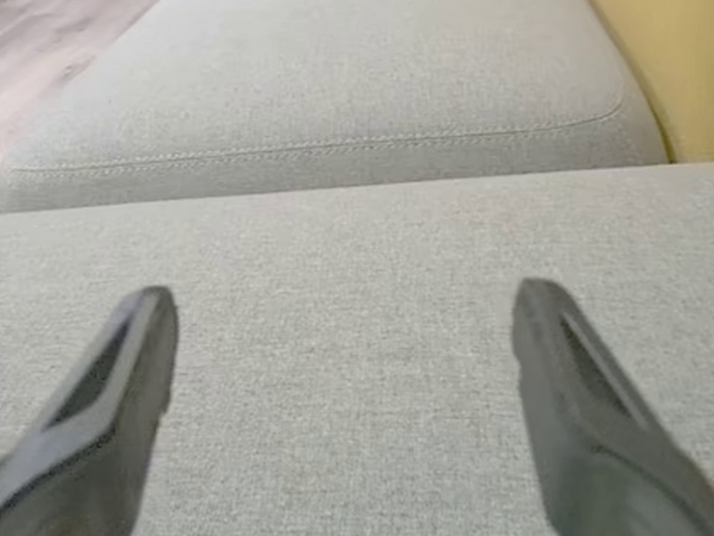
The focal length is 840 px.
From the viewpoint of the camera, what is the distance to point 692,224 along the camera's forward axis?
0.380 m

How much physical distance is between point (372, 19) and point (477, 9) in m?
0.102

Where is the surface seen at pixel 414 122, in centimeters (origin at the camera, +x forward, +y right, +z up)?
(63.9, 4.4, 11.2)

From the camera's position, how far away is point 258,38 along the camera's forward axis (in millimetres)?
789

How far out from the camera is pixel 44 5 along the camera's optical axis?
2.956 metres

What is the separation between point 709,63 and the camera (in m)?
0.588

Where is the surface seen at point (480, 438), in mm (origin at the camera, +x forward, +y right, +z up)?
(272, 40, -55)

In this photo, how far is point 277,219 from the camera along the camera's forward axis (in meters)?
0.443

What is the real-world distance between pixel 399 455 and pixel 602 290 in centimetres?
11.8

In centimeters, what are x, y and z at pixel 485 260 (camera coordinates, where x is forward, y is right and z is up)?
(36.9, 5.6, 0.3)

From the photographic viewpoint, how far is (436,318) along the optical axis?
0.332 meters

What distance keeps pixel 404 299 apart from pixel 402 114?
1.073 ft

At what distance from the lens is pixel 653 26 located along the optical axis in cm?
69.9

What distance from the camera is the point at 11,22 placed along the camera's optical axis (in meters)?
2.773

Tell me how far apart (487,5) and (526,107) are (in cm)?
21.3

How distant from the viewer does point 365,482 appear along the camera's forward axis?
0.860 feet

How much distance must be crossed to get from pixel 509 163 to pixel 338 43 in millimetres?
215
